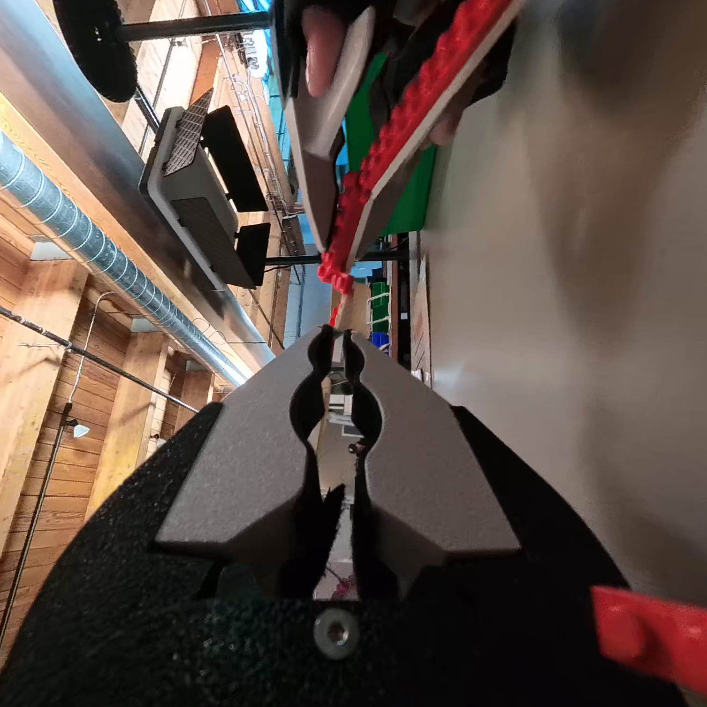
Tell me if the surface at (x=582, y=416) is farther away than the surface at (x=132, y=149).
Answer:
Nope
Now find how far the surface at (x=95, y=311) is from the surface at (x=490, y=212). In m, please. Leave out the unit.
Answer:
3.97
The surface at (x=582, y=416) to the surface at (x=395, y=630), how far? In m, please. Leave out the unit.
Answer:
0.10
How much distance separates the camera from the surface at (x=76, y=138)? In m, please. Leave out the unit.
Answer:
2.24
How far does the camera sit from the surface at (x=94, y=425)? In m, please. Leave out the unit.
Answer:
3.33
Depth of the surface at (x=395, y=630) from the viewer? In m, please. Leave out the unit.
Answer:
0.05
